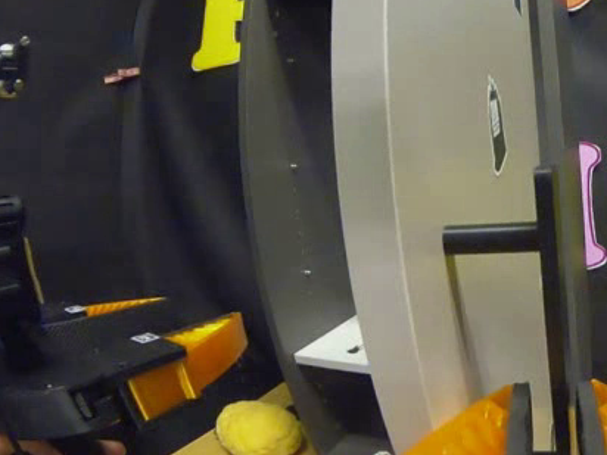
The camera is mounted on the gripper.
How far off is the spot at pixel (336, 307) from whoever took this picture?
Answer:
around 61.9 cm
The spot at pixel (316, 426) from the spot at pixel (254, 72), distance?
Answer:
around 48.8 cm
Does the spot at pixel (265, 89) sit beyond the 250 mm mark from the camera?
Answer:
yes
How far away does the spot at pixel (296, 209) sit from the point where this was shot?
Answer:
around 58.2 cm
